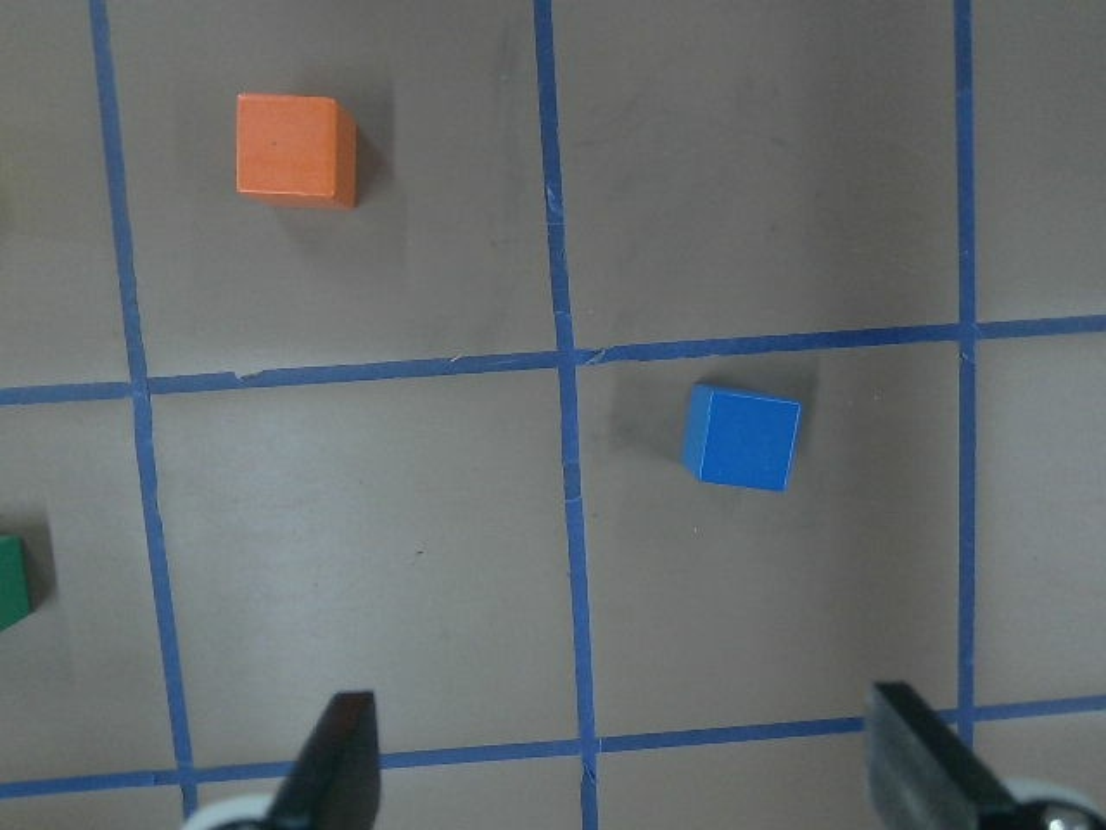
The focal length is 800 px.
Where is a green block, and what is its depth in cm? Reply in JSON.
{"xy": [12, 574], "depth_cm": 45.4}
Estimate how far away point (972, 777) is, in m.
0.112
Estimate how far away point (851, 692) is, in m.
0.494
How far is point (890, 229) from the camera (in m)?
0.461
